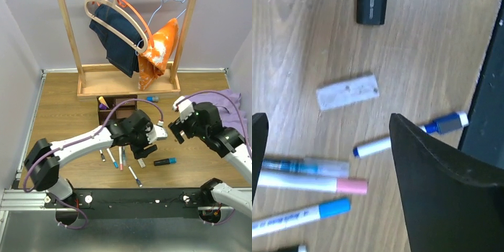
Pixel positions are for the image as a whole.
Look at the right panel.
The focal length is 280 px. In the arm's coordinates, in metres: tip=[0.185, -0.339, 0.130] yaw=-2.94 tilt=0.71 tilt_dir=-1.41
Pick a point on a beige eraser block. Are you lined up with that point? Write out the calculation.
Beige eraser block: pixel (348, 93)
Going straight down, the gripper lands at: (329, 86)
Error right in the picture ~ 0.016 m
Error up in the picture ~ -0.005 m
Picture right, in the arm's axes = (cos(yaw), sin(yaw)) = (cos(-2.94), sin(-2.94)) = (-0.980, -0.200)
Picture up, in the arm's axes = (-sin(yaw), cos(yaw)) = (0.200, -0.980)
Move = error right * picture right + error up * picture up = 0.016 * (-0.980, -0.200) + (-0.005) * (0.200, -0.980) = (-0.017, 0.002) m
Goal = tip + move = (0.185, -0.339) + (-0.017, 0.002) = (0.168, -0.337) m
Distance to move = sqrt((-0.017)**2 + 0.002**2) = 0.017 m
Lined up (within 0.02 m)? 0.017 < 0.02, so yes
